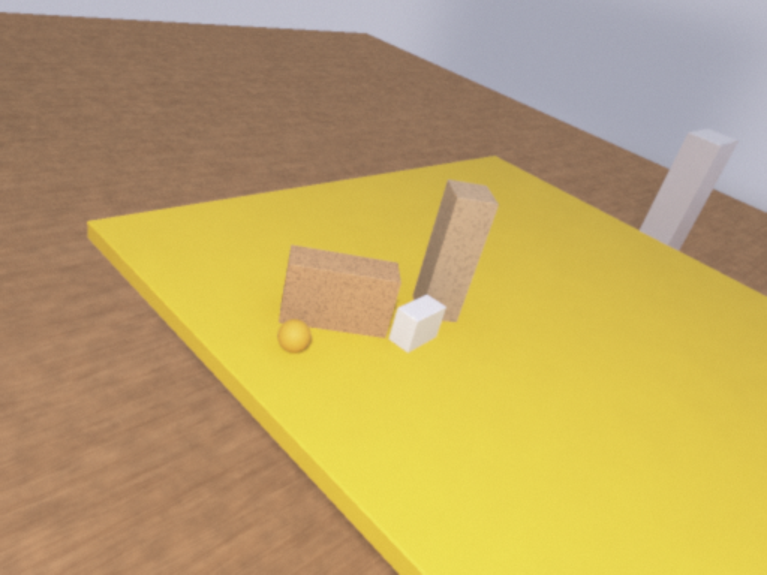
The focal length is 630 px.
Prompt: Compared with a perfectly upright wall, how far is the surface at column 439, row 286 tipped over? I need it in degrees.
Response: 0 degrees

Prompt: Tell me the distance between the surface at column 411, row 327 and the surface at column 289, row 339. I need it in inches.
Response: 6.1 in

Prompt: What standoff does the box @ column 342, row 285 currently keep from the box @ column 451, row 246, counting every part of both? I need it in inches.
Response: 2.1 in

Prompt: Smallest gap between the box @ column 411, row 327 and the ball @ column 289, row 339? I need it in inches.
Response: 4.4 in

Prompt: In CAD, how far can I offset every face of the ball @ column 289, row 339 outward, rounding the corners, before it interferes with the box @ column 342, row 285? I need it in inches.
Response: 1.1 in

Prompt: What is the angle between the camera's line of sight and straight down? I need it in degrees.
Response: 59 degrees

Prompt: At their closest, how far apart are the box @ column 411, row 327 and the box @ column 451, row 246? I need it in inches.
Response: 0.6 in

